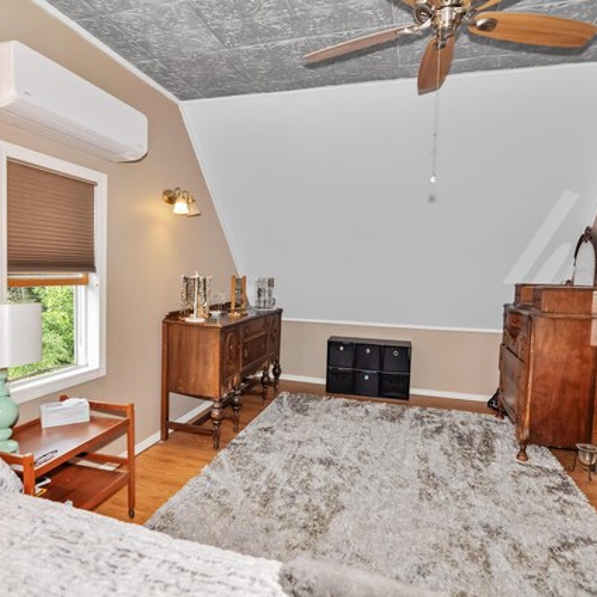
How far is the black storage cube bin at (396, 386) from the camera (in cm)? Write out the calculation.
Edge pixels: (379, 386), (409, 386)
Real size: about 33.0 cm
Size in pixels = 409 - 379 = 30 px
Focal length: about 430 px
Distance from the camera = focal length * real size / size in pixels = 430 * 33.0 / 30 = 473.0 cm
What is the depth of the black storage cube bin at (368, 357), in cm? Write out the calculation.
Edge pixels: (366, 344), (366, 370)
Real size: about 29.1 cm
Size in pixels = 370 - 344 = 26 px
Distance from the camera = focal length * real size / size in pixels = 430 * 29.1 / 26 = 481.3 cm
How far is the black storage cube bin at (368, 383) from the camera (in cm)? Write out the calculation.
Edge pixels: (366, 370), (366, 396)
Real size: about 29.0 cm
Size in pixels = 396 - 370 = 26 px
Distance from the camera = focal length * real size / size in pixels = 430 * 29.0 / 26 = 479.6 cm
